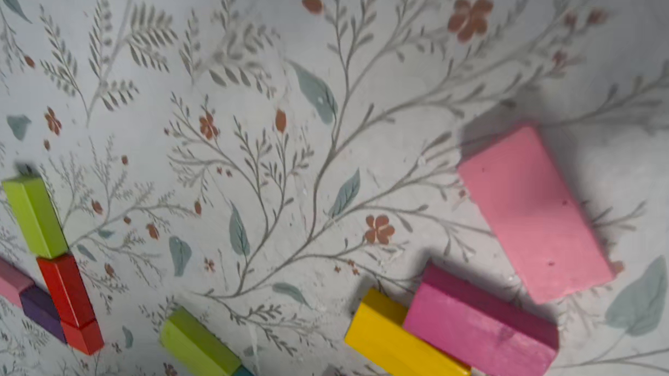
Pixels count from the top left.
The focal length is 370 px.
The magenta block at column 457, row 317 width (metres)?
0.031 m
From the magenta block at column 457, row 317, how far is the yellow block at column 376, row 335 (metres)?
0.043 m
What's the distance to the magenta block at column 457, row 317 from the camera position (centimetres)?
16.2 cm
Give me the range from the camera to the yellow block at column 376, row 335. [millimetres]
185 mm
